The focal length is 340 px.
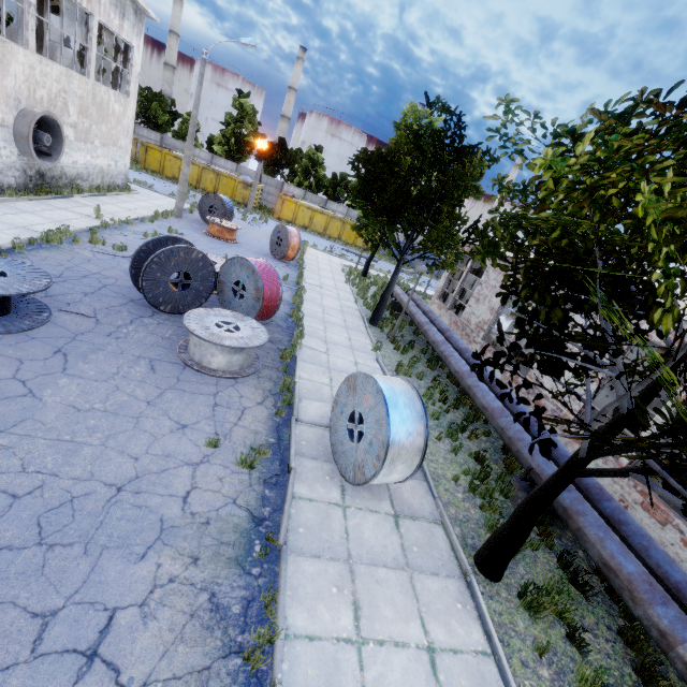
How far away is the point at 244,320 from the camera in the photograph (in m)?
9.36

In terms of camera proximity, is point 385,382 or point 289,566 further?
point 385,382

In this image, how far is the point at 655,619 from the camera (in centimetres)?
488

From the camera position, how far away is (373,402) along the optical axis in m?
6.12

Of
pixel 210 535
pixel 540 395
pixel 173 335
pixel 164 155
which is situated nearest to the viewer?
pixel 540 395

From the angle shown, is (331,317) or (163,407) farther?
(331,317)

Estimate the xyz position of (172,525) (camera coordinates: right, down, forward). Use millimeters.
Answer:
(-2360, 2508, 4734)

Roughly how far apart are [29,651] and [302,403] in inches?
225

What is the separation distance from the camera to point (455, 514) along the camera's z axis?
6.89 metres

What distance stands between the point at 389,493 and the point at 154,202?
2468cm

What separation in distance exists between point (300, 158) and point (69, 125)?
114 ft

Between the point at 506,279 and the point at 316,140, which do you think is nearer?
the point at 506,279

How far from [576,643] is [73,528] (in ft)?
24.1

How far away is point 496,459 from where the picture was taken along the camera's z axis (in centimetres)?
932

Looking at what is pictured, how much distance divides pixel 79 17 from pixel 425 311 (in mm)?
25028

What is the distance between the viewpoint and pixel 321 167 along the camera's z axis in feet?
148

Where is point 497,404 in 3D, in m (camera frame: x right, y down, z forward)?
(4.23, 1.66, 9.42)

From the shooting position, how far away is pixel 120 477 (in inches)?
200

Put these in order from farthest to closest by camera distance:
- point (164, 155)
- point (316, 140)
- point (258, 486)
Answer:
point (316, 140) → point (164, 155) → point (258, 486)

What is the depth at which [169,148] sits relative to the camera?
3850cm

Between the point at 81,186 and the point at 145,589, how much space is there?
862 inches

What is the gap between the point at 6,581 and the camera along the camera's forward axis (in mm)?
3623

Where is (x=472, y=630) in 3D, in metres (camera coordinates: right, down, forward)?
(1.85, 4.12, 4.93)
